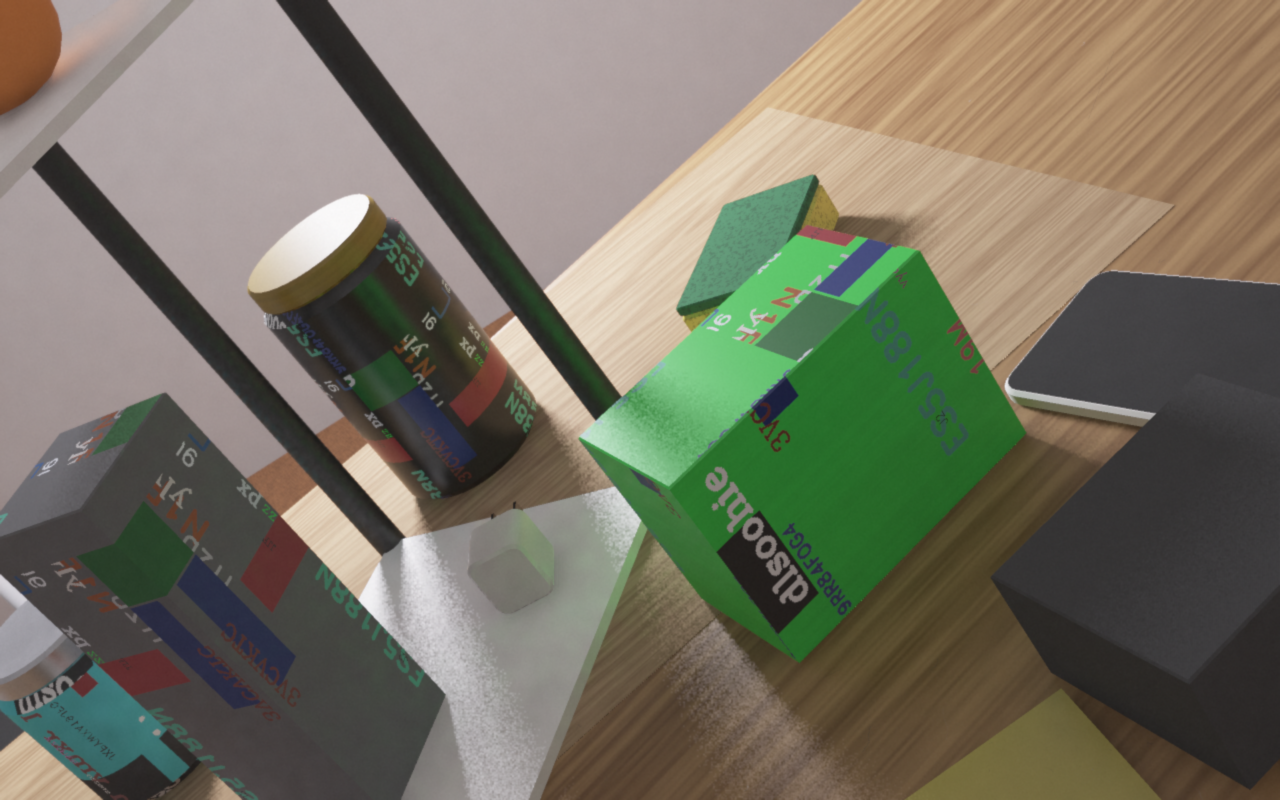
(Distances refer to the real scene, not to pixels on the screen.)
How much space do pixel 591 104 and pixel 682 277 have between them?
2.281m

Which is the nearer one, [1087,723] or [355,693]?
[1087,723]

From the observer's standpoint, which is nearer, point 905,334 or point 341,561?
point 905,334

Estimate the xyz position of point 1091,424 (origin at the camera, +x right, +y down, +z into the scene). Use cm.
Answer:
(17.6, 1.0, 62.3)

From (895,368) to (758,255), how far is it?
0.743 ft

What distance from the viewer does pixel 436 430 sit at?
0.835 meters

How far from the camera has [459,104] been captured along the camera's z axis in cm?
309.9

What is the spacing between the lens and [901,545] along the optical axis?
0.621 m

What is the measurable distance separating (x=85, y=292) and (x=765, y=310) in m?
2.811

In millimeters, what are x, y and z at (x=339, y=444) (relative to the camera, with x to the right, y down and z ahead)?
(-619, 92, 3291)

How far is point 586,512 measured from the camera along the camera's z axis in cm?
76.8

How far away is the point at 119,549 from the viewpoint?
0.590 meters

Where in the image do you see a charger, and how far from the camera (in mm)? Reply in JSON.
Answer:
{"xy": [511, 561], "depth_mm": 720}

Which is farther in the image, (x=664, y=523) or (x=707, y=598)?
(x=707, y=598)

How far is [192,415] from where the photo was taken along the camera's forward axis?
333.9 cm

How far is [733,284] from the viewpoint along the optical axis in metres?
0.807

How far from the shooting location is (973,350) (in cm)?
61.6

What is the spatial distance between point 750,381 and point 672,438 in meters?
0.036
